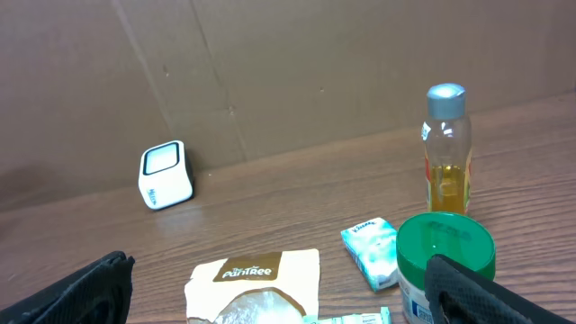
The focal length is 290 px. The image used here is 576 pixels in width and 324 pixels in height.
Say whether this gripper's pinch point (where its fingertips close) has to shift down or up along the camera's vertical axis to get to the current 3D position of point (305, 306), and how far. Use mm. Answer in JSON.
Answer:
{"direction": "down", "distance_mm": 106}

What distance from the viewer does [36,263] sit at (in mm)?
496

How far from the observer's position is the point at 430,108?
271 mm

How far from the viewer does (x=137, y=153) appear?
0.674 meters

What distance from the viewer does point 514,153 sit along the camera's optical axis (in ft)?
1.399

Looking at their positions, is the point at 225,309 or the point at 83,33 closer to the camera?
the point at 225,309

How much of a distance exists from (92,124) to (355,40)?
1.941ft

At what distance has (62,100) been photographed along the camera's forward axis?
0.629 meters

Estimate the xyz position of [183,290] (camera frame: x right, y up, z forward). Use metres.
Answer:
(-0.124, -0.158, 0.353)

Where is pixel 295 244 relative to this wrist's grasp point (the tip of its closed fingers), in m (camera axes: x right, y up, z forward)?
(0.013, -0.072, 0.279)

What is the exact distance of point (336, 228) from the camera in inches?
15.03

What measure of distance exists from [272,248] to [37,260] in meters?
0.439

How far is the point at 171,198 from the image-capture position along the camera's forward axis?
55.0cm

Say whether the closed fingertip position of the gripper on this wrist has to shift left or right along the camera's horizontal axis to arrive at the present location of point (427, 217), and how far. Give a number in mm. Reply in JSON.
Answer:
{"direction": "right", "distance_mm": 116}

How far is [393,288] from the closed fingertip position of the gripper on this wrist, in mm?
232

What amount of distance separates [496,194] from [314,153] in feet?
1.050

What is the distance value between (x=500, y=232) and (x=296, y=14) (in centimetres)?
45.1

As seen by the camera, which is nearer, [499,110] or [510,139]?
[510,139]

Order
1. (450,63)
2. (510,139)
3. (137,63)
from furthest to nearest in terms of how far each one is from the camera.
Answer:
1. (137,63)
2. (450,63)
3. (510,139)

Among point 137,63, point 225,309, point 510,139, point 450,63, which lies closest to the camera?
point 225,309

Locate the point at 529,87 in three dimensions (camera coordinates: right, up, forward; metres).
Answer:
(0.464, 0.139, 0.549)

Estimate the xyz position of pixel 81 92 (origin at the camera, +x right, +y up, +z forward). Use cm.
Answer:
(-43.5, 14.6, 61.7)

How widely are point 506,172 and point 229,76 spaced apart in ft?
1.598

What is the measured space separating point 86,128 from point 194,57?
0.314 metres

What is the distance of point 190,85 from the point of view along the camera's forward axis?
1.944 feet

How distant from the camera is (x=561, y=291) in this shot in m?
0.241

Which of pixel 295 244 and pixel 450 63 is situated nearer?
pixel 295 244
